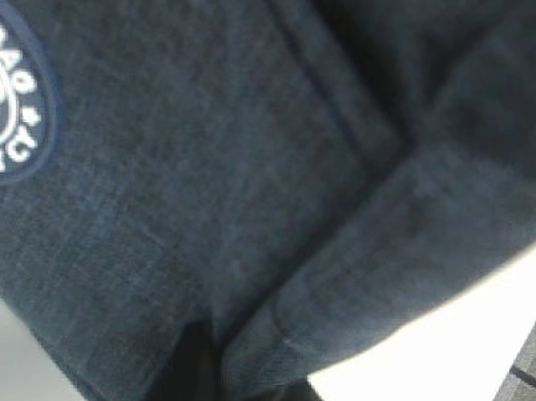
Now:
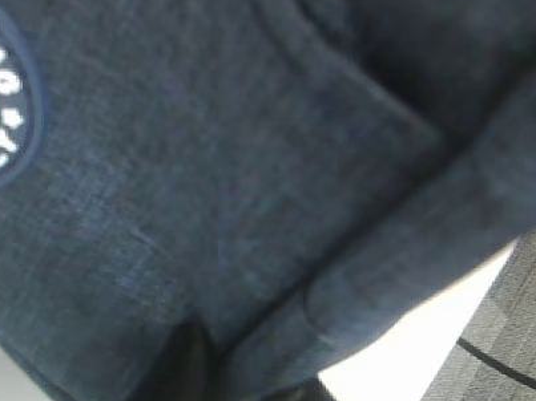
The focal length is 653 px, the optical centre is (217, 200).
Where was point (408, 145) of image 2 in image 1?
moved
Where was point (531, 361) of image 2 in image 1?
out of view
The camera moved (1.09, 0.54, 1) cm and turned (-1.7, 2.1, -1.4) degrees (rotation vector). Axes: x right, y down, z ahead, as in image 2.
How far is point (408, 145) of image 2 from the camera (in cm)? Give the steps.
In image 1: it moved, so can't triangulate
Depth ≈ 9.3 cm
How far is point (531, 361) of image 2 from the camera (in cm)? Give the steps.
In image 1: out of view, so can't triangulate
Depth ≈ 123.7 cm
